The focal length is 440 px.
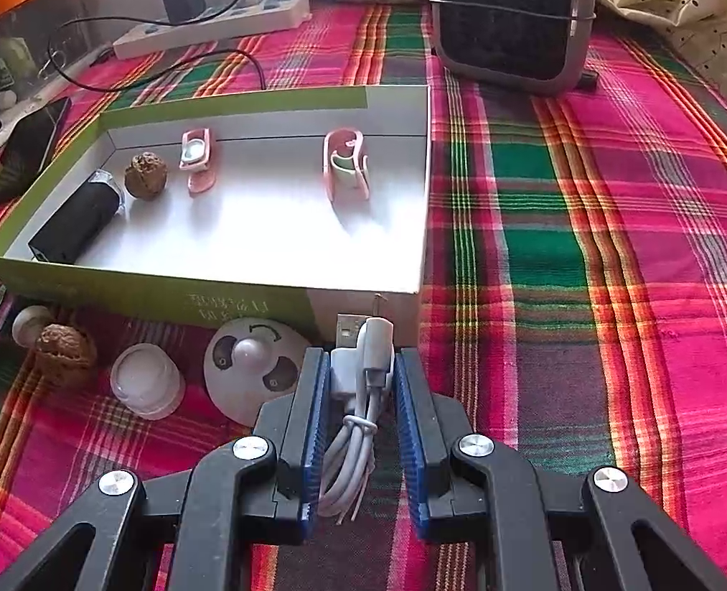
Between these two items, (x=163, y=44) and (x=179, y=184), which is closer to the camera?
(x=179, y=184)

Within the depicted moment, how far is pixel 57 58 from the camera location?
0.471 metres

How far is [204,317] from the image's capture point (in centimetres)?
17.5

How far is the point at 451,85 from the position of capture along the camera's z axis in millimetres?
297

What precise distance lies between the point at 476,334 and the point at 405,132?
0.459 feet

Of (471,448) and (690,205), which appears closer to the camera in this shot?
(471,448)

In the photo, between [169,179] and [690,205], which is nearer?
[690,205]

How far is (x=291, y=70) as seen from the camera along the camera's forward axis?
338mm

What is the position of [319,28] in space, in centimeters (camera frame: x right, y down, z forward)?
(-4.7, -28.4, 40.9)

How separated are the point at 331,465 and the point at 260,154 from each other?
0.204 meters

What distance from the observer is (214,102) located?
0.250m

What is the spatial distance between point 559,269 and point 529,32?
0.565 feet

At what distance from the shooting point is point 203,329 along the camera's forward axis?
184 millimetres

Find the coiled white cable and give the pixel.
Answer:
(357, 402)

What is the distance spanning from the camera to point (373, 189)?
0.741 ft

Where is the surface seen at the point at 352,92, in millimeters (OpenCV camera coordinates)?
(-6, -116, 236)

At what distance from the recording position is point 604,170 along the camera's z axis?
0.225m

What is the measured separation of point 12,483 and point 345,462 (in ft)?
0.526
